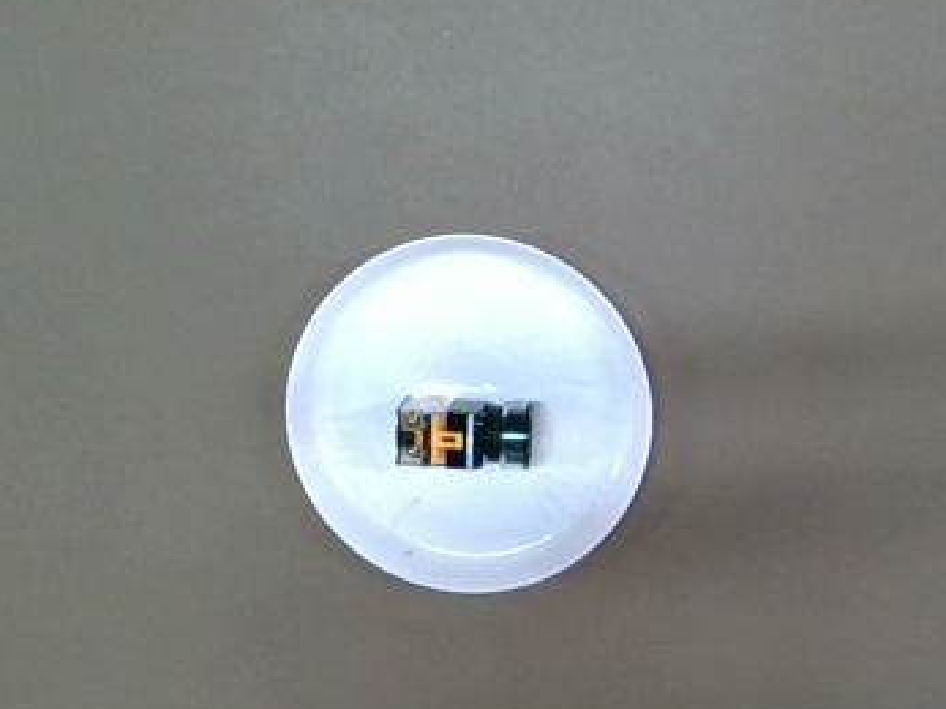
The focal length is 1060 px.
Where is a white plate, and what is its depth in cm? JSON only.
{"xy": [451, 314], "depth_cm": 53.5}
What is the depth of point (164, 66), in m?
0.52
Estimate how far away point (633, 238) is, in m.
0.53
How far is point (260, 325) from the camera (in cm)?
54.1
